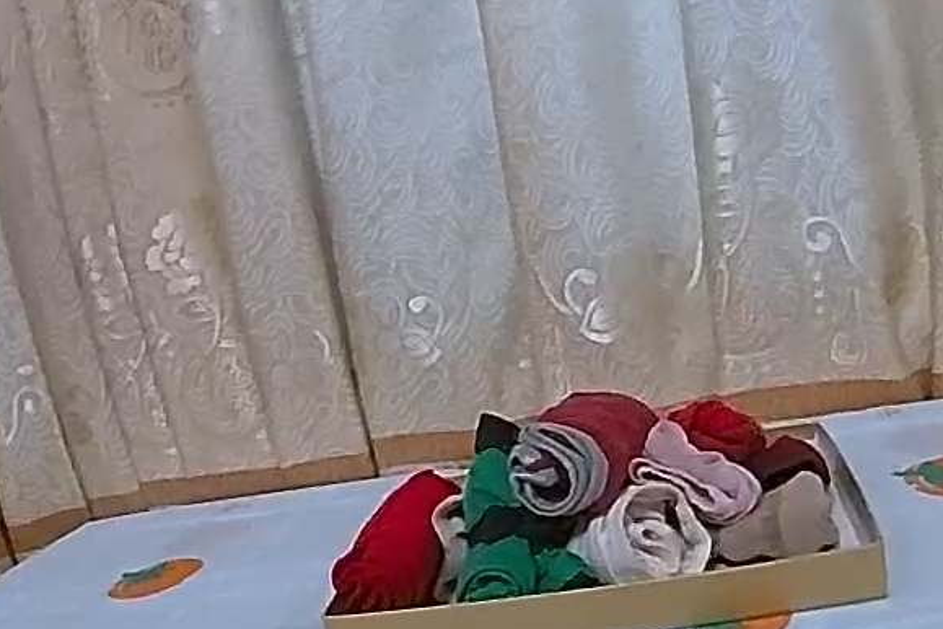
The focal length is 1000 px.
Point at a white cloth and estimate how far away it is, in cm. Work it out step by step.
Position in the image: (652, 535)
Opposite edges: (606, 583), (695, 501)
Span in pixels = √((695 − 606)² + (583 − 501)²) = 121 px
Real span ≈ 6.8 cm
Distance = focal length × real span / span in pixels = 1000 × 6.8 / 121 = 56.2 cm
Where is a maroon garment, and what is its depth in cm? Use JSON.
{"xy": [390, 571], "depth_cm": 55.8}
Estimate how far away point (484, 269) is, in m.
0.852
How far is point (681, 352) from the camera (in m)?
0.851
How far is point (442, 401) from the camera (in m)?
0.903
